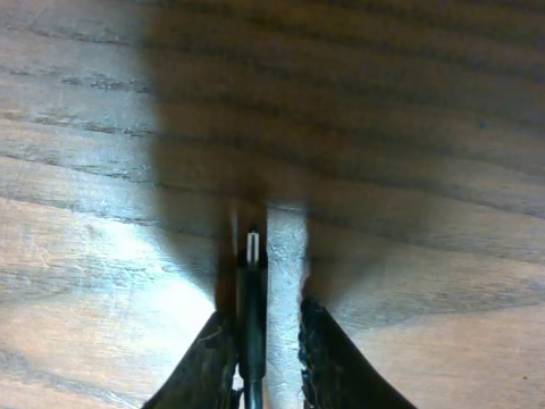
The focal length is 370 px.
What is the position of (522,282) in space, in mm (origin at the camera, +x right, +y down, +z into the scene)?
(60, 19, 90)

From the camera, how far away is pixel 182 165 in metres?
0.074

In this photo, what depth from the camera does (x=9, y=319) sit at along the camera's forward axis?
0.097 metres

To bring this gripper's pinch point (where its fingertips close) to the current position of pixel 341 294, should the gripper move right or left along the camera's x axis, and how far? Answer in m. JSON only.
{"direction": "right", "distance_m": 0.021}

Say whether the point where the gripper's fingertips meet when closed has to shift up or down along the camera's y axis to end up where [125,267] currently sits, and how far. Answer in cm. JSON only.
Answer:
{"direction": "up", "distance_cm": 1.9}

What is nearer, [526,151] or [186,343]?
[526,151]

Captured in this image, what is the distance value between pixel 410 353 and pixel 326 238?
0.155 feet

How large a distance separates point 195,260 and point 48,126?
0.137ft

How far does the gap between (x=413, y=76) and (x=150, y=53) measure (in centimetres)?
4.6

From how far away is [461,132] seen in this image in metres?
0.070

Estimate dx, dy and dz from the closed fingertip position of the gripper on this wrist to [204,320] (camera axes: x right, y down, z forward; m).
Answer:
(-0.014, -0.004, 0.002)

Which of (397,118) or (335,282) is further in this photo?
(335,282)

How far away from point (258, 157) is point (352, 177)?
20 millimetres

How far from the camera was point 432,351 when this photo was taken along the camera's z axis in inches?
4.04

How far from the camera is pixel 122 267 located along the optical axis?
87 millimetres

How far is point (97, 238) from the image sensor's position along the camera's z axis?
0.272ft

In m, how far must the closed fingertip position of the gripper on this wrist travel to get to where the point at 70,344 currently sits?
0.054

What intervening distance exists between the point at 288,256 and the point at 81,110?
53 mm

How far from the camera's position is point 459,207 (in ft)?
0.258

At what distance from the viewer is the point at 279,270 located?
0.288 ft

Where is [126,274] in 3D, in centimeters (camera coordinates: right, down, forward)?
(-3.6, 1.7, 8.8)

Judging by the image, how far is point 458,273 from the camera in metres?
0.088

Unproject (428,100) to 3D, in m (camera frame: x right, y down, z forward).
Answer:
(0.028, -0.019, 0.067)
